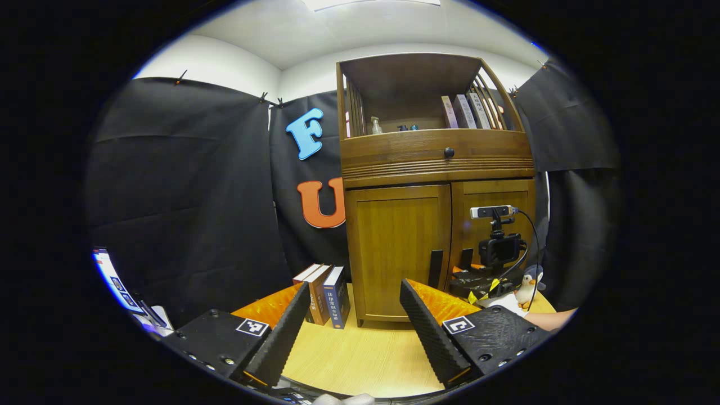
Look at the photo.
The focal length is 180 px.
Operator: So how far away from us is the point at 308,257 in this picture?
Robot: It's 1012 millimetres away.
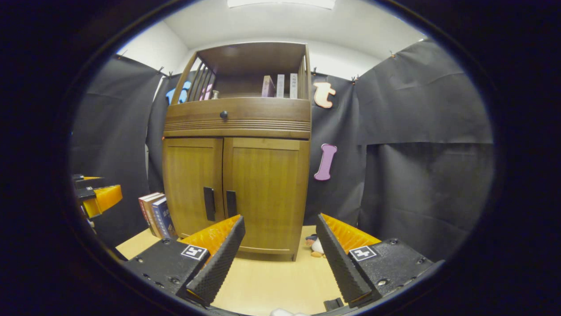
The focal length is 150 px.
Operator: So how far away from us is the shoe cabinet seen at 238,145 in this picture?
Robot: It's 312 millimetres away.
